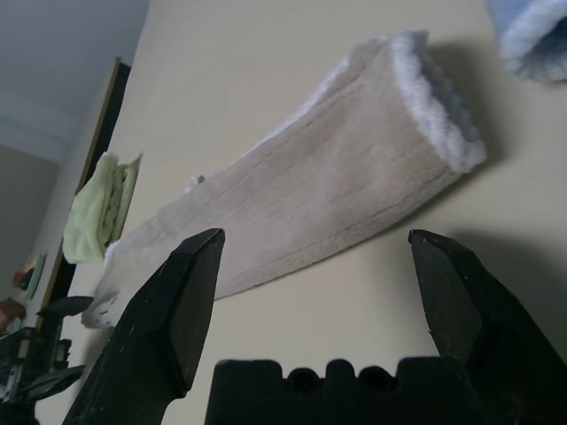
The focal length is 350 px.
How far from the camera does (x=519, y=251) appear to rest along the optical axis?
11.4 cm

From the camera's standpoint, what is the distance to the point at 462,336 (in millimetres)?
84

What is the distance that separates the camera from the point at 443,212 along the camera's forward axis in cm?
13.9

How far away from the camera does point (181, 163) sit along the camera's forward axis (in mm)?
403

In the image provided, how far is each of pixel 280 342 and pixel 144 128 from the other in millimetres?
548

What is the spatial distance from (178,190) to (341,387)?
344 millimetres

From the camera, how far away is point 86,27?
4.365ft

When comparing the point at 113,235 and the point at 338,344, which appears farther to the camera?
the point at 113,235

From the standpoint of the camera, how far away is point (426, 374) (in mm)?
62

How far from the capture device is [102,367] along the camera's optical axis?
0.224 ft

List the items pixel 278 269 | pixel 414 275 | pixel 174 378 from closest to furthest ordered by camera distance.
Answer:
1. pixel 174 378
2. pixel 414 275
3. pixel 278 269

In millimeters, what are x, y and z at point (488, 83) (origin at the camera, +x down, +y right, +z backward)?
(-52, 84, -140)

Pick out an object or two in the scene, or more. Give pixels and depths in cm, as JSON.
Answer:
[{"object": "towel", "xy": [353, 178], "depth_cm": 17.6}]

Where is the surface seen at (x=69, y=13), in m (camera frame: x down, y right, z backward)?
(-0.726, -0.767, -1.266)

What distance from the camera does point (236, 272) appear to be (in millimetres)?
237

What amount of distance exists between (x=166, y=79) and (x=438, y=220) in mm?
597

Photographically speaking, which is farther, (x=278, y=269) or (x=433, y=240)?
(x=278, y=269)

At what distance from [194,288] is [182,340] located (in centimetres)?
1.5
